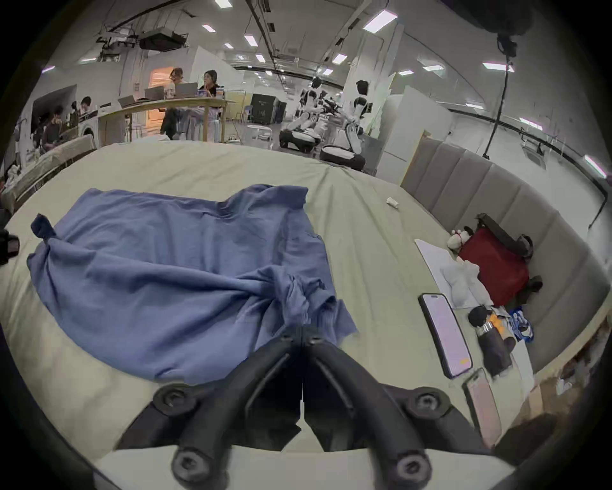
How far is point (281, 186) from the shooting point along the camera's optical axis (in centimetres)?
34.5

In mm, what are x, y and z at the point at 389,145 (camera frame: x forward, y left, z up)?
(2389, -1322, 1574)

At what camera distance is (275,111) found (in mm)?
6386

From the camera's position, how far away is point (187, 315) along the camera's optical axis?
5.82 inches

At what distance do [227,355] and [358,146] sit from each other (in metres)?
3.001

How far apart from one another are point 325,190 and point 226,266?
15.59 inches

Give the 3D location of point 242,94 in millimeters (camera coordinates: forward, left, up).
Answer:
(5244, 2492, 5904)

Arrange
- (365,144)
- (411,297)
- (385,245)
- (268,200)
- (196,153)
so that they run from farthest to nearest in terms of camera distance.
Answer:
(365,144) → (196,153) → (385,245) → (268,200) → (411,297)

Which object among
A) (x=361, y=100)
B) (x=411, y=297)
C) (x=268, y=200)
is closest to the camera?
(x=411, y=297)

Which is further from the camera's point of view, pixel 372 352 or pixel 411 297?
pixel 411 297

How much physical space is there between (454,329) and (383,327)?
15.9cm

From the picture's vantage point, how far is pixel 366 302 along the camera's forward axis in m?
0.240

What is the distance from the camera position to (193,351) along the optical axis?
12.8 centimetres

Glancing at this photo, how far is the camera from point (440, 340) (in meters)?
0.204

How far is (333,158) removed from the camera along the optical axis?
249.3 cm

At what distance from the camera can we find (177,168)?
1.389 ft

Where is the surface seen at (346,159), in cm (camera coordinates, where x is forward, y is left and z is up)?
(245.7, -58.9, 126.0)

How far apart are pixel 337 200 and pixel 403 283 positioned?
0.959 ft

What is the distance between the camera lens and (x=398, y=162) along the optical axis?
8.335 feet

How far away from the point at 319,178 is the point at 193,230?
473mm

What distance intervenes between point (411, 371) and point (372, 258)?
205 millimetres

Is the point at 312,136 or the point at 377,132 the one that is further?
the point at 312,136

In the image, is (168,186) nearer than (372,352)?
No
